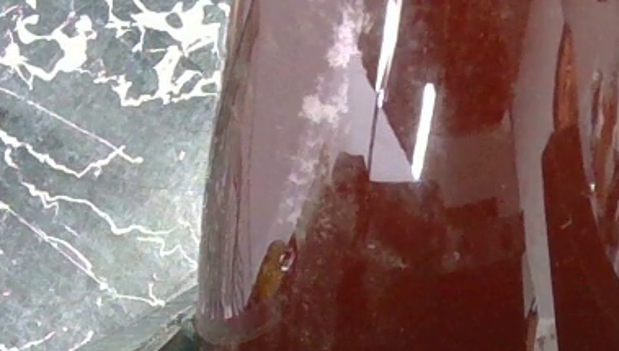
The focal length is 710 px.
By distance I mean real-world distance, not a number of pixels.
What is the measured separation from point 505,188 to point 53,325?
23.5 cm

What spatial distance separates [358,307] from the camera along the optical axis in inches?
2.94

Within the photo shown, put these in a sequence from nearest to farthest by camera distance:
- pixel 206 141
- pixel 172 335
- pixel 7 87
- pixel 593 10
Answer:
1. pixel 593 10
2. pixel 172 335
3. pixel 206 141
4. pixel 7 87

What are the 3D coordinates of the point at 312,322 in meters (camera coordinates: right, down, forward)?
(0.001, 0.016, 0.078)

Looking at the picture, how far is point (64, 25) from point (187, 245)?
0.117 metres

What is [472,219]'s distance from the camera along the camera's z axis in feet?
0.228

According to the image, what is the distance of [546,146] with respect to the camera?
0.224 ft

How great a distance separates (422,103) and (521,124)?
1.0 cm

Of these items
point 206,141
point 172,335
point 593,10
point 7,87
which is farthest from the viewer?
point 7,87

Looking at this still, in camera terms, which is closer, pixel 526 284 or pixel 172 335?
pixel 526 284

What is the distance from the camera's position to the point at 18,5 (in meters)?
0.329

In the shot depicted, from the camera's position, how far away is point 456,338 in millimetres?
72

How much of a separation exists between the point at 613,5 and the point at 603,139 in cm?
1.4

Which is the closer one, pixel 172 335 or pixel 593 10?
pixel 593 10

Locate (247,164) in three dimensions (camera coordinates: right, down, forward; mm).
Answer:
(-7, -1, 83)

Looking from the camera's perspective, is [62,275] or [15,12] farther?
[15,12]

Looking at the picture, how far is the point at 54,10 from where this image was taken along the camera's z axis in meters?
0.320

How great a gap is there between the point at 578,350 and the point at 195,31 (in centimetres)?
24.1

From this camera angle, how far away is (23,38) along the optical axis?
322mm

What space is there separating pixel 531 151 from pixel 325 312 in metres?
0.028

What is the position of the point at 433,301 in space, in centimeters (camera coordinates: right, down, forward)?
(1.3, 1.3, 7.2)

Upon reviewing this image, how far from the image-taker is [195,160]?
27.1 centimetres

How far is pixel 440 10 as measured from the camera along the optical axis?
6.8cm
